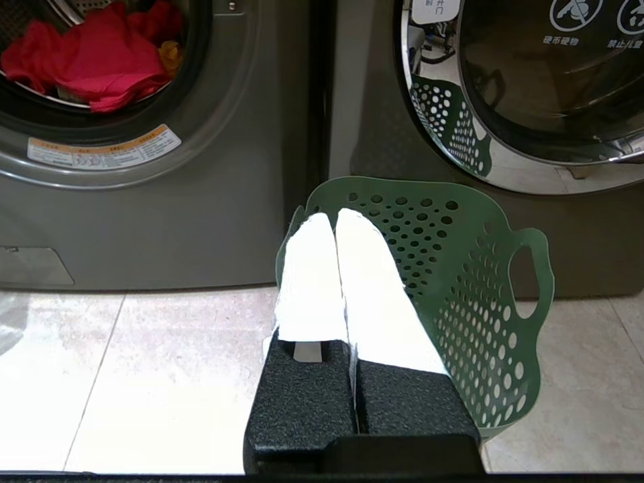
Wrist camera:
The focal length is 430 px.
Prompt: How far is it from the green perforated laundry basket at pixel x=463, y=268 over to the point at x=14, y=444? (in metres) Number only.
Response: 0.786

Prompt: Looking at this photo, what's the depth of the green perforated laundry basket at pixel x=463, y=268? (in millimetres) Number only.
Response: 727

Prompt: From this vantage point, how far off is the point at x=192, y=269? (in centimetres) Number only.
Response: 82.6

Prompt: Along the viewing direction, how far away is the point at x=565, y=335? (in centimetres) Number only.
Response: 86.0

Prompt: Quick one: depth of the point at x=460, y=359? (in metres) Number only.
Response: 0.695

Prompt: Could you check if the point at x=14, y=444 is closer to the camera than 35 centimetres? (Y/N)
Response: N

